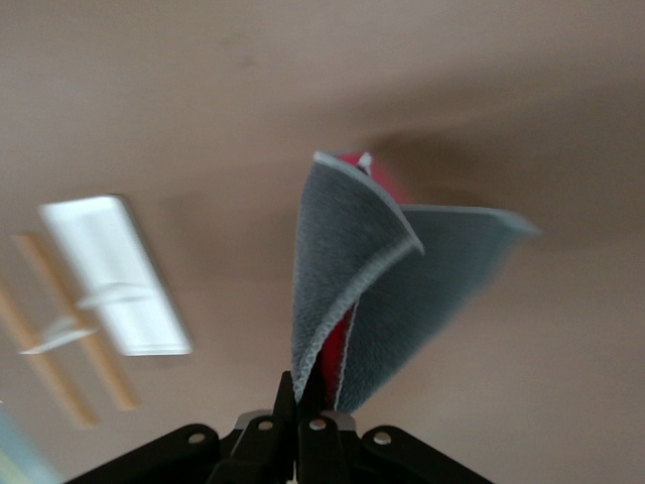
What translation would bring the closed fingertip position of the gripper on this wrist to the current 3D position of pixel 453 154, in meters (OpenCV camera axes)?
(0.126, -0.146, 0.191)

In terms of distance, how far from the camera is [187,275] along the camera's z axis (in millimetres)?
487

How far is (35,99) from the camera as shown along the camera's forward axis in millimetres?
413

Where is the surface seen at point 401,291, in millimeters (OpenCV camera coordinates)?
(49, 29, 252)

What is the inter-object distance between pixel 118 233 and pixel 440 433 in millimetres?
495

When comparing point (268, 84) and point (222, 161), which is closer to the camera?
point (268, 84)

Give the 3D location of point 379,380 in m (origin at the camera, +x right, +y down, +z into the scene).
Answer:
(0.027, 0.068, 0.197)

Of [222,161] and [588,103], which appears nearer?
[588,103]

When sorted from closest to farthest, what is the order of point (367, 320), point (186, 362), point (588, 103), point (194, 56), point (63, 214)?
point (367, 320) → point (588, 103) → point (194, 56) → point (63, 214) → point (186, 362)

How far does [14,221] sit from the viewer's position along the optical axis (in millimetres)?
502

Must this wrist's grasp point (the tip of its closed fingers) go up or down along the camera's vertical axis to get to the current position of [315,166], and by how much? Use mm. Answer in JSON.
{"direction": "up", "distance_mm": 99}

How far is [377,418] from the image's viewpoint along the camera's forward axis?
0.543m

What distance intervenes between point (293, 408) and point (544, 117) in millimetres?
321

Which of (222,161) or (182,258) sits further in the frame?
(182,258)

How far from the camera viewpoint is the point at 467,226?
1.218 feet

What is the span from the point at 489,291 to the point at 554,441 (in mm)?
249

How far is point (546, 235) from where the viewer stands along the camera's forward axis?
0.373m

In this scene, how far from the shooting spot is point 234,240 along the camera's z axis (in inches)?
17.61

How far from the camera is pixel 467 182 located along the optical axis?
0.364 metres

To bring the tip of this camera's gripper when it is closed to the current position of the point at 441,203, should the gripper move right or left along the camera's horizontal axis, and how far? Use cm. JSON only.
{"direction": "right", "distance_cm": 12.3}

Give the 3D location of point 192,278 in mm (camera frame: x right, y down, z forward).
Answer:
(-166, 40, 488)

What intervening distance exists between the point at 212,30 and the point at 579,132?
1.082 feet

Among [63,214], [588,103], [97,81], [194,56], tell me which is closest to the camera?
[588,103]

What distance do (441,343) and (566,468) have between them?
0.266 meters

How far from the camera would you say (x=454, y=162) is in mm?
358

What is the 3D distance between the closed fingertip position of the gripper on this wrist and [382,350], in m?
0.063

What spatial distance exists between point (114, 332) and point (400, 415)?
1.391 feet
